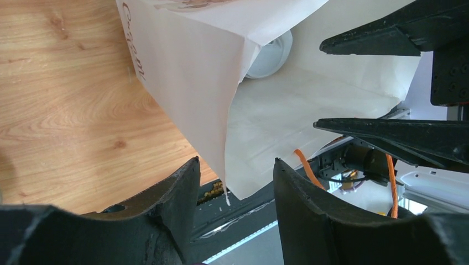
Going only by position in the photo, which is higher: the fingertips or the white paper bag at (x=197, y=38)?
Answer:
the white paper bag at (x=197, y=38)
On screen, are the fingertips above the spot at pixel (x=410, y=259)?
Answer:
yes
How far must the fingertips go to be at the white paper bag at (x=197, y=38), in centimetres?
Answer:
7.8 cm
